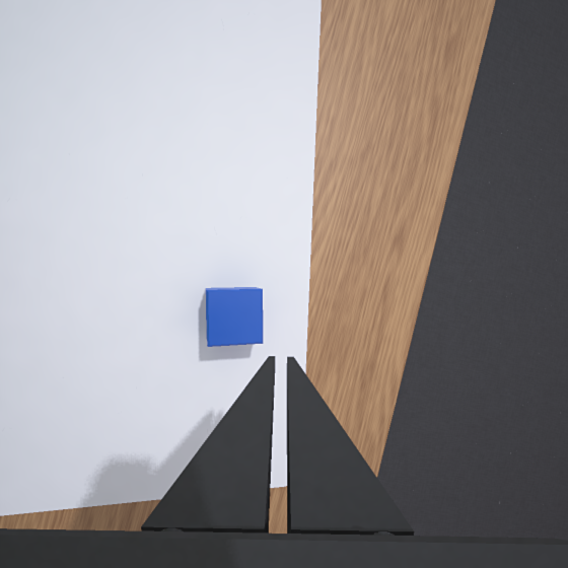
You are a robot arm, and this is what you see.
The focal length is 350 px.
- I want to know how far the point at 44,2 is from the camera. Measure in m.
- 0.249 metres
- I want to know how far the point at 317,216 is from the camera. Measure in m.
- 0.303 metres
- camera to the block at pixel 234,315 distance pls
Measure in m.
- 0.247 metres
